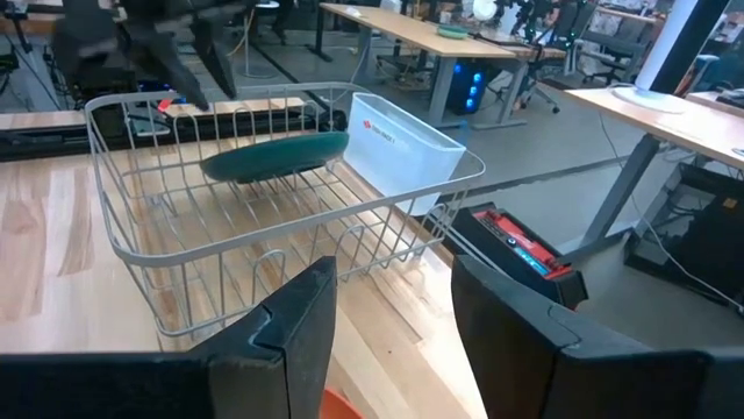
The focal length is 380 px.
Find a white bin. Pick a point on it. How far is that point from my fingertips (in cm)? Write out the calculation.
Where the fingertips would meet: pixel (406, 270), depth ≈ 10.9 cm
White bin: pixel (403, 156), depth ≈ 46.8 cm
Forward = object depth - fingertip depth = 46.8 - 10.9 = 35.9 cm
Right of the fingertips ≈ 3.1 cm
Down from the fingertips ≈ -7.9 cm
Distance = √(forward² + right² + down²) = √(35.9² + 3.1² + (-7.9)²) = 36.9 cm
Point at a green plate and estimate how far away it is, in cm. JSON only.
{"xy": [251, 163], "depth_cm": 43.1}
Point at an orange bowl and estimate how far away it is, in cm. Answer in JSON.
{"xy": [337, 402], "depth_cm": 28.1}
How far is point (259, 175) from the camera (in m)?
0.45
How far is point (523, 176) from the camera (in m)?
2.66
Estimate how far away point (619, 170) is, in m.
2.97
